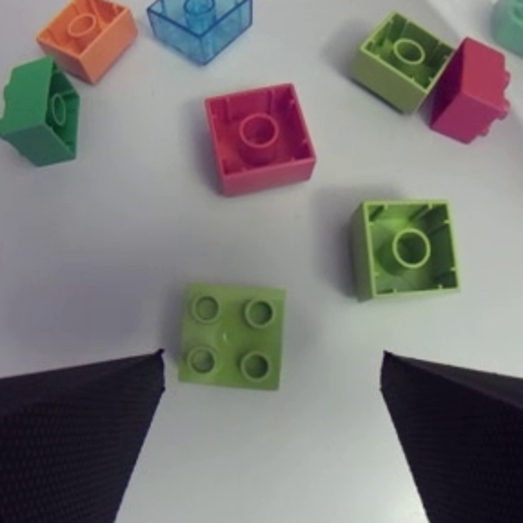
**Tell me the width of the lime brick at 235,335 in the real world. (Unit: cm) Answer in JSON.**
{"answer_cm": 3.1}

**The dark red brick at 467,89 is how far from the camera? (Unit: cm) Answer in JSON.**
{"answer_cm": 13.2}

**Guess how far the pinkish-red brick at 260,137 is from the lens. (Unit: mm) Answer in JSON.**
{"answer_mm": 142}

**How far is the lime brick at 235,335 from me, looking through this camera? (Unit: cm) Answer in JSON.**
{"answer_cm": 12.5}

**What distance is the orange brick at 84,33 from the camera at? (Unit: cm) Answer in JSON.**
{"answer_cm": 13.9}

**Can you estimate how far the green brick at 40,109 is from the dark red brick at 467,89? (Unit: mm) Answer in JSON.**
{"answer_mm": 154}

